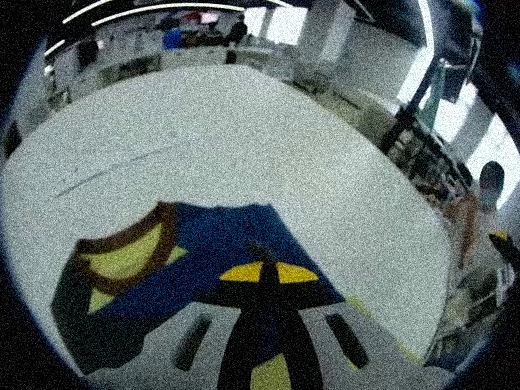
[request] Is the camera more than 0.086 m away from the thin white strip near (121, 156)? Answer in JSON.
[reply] {"answer": true}
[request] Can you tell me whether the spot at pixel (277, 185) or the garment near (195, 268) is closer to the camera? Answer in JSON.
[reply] {"answer": "garment near (195, 268)"}
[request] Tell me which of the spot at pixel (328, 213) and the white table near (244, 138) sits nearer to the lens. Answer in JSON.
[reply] {"answer": "spot at pixel (328, 213)"}
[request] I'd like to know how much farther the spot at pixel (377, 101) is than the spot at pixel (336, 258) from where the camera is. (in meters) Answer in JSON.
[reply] {"answer_m": 1.208}
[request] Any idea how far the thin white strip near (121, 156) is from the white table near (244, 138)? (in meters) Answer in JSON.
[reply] {"answer_m": 0.214}
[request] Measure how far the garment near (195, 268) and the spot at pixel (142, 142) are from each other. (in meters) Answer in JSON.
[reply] {"answer_m": 0.232}
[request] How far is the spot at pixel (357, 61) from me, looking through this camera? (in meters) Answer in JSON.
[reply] {"answer_m": 2.927}
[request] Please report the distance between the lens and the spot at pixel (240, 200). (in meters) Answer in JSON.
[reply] {"answer_m": 0.206}
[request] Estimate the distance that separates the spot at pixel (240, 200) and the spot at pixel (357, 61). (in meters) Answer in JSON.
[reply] {"answer_m": 4.778}
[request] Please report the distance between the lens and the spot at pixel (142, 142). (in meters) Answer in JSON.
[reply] {"answer_m": 0.229}
